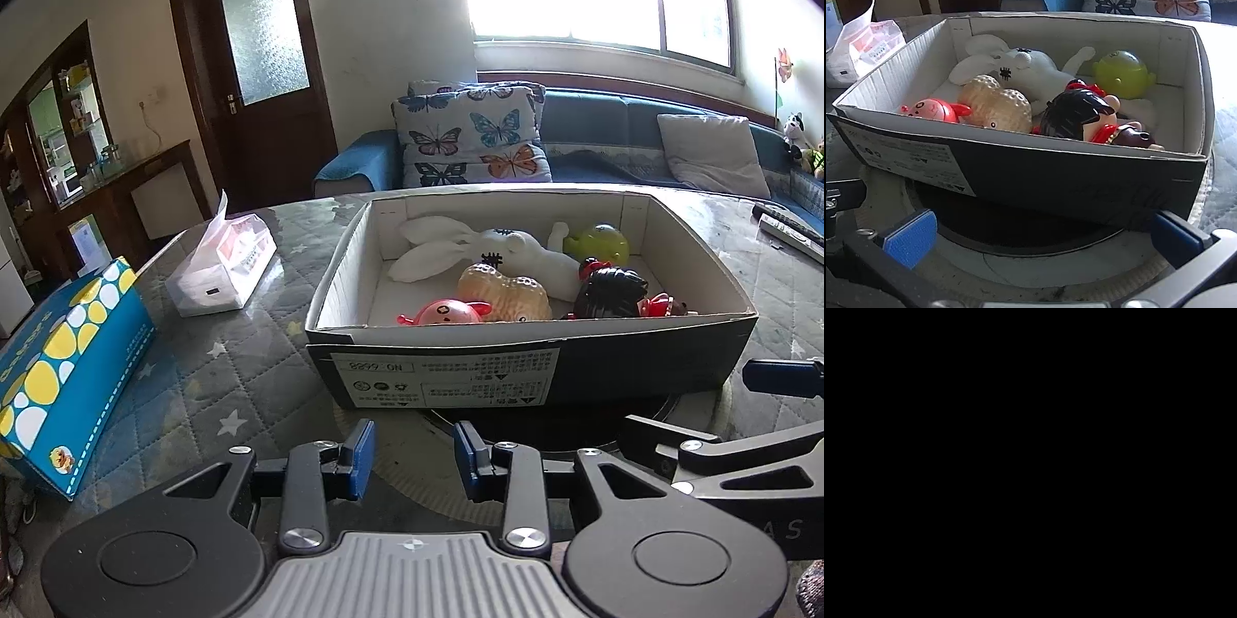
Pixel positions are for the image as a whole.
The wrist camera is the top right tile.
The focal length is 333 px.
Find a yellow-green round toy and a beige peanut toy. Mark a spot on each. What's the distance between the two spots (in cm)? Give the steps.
Yellow-green round toy: at (1124, 79), depth ≈ 27.4 cm
Beige peanut toy: at (999, 104), depth ≈ 26.6 cm
Difference across the image ≈ 10.6 cm
Depth difference = 27.4 - 26.6 = 0.8 cm
Straight-line distance = √(difference across the image² + depth difference²) = √(10.6² + 0.8²) = 10.6 cm
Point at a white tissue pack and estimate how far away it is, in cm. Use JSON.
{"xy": [861, 53], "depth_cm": 41.6}
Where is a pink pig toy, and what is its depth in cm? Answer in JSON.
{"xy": [932, 108], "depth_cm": 25.1}
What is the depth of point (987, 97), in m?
0.277
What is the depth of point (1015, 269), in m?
0.193
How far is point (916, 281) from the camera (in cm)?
6.4
